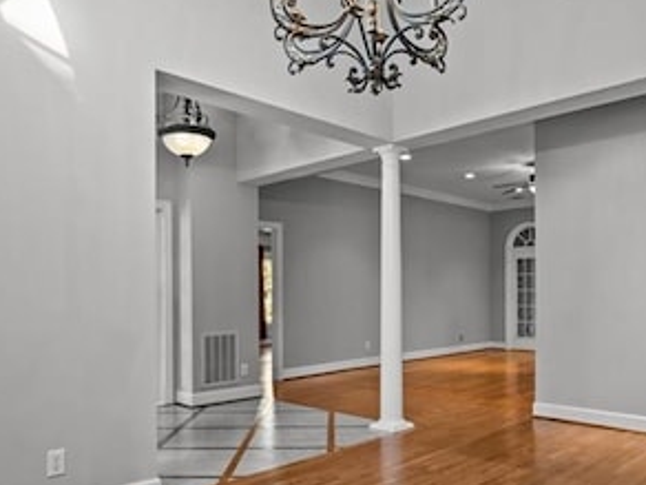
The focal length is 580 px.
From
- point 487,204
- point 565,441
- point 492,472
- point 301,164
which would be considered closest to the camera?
point 492,472

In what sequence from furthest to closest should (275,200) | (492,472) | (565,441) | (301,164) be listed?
(275,200) > (301,164) > (565,441) > (492,472)

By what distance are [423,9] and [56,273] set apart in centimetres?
378

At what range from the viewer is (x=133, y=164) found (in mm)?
3418

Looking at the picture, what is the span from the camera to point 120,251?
3.32 meters

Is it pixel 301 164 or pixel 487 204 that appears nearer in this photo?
pixel 301 164

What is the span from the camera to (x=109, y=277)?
10.7 ft

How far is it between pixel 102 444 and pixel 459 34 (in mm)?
3964

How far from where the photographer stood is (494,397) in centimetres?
630

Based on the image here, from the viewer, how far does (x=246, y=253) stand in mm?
7042

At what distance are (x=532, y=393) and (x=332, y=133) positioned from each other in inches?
152

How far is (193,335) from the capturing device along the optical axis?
641 centimetres

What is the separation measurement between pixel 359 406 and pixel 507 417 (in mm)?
1574

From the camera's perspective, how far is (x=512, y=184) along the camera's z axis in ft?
31.7

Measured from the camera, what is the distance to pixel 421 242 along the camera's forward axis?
10.2m

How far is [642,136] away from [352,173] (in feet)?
15.4

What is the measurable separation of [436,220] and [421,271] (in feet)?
3.53

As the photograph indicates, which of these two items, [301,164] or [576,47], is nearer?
[576,47]

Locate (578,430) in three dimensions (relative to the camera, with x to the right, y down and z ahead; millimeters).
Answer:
(2174, 1606, 4674)

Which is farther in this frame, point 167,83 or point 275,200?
point 275,200

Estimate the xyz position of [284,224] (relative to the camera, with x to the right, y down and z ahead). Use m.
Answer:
(-0.53, -0.21, 8.25)

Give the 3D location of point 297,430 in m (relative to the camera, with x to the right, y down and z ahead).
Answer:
(-0.22, 1.70, 5.03)

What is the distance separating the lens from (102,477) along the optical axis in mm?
3111
